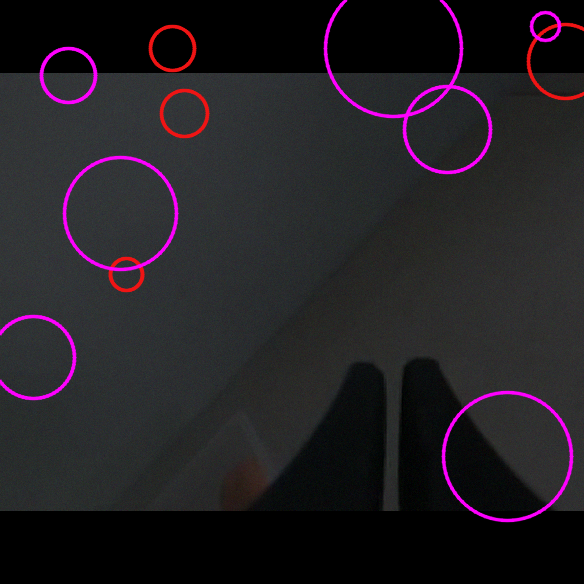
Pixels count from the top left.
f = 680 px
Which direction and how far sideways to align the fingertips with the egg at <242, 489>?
97 mm to the left
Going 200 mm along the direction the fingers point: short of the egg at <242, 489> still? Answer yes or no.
Yes
